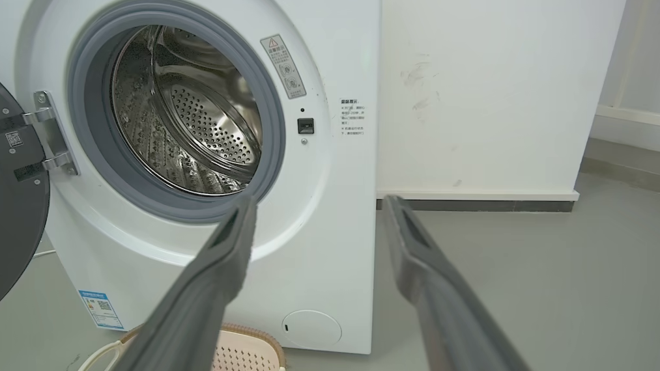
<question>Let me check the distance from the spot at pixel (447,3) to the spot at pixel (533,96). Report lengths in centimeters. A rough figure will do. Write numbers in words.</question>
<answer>thirty-seven centimetres</answer>
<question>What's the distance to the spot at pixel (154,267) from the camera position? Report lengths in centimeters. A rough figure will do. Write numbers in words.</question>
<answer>fifty-eight centimetres</answer>
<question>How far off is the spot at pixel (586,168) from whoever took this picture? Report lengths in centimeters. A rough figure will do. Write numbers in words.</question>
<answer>one hundred thirty-nine centimetres</answer>
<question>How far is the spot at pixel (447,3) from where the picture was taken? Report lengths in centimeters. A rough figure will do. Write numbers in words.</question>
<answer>eighty-eight centimetres</answer>
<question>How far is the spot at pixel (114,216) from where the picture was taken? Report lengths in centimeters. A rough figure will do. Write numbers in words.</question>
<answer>fifty-six centimetres</answer>
